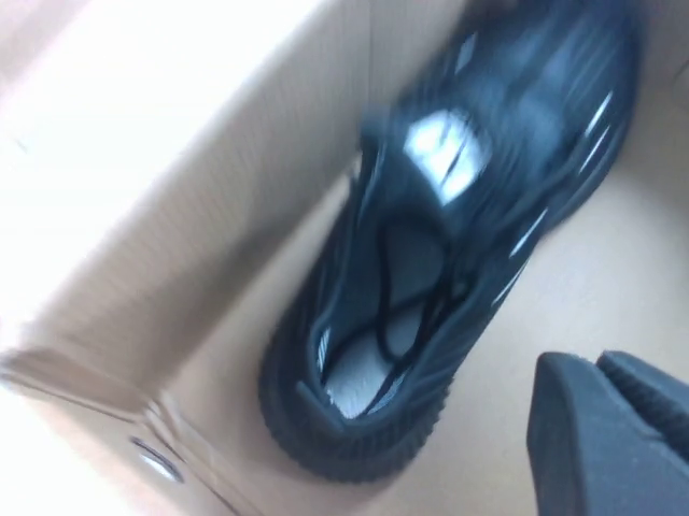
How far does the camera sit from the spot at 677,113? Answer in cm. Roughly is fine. 36 cm.
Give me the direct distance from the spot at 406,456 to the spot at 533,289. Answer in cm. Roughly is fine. 11 cm.
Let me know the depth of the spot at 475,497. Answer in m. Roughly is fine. 0.31 m.
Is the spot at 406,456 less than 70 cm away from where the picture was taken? Yes.
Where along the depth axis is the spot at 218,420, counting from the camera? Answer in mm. 321 mm.
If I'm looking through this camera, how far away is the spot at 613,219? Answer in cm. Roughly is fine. 35 cm.
